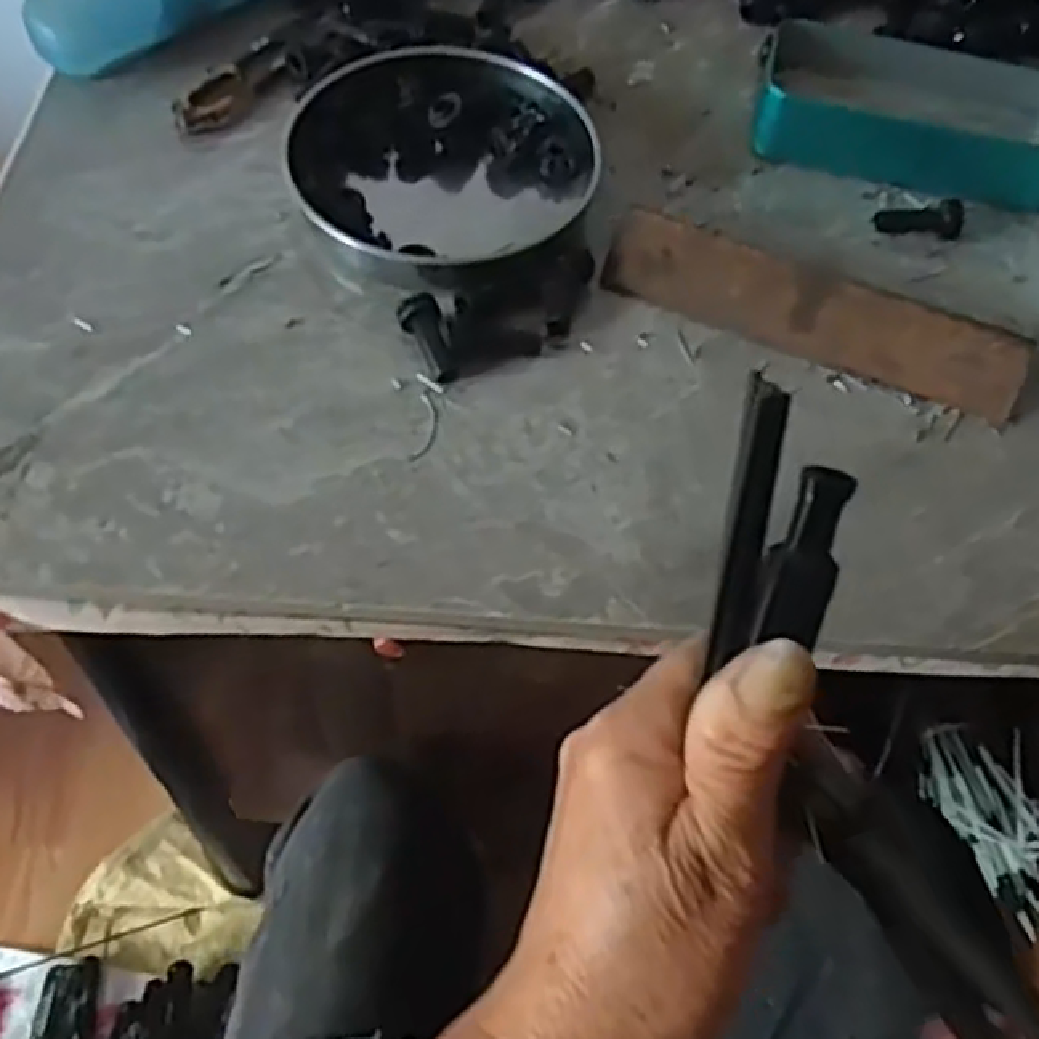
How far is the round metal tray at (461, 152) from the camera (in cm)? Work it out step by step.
Opposite edges: (283, 166), (602, 166)
True span ≈ 14.6 cm
Apparent span = 602 - 283 = 319 px
Focal length ≈ 1020 px
Depth = focal length · true span / apparent span = 1020 · 14.6 / 319 = 46.7 cm
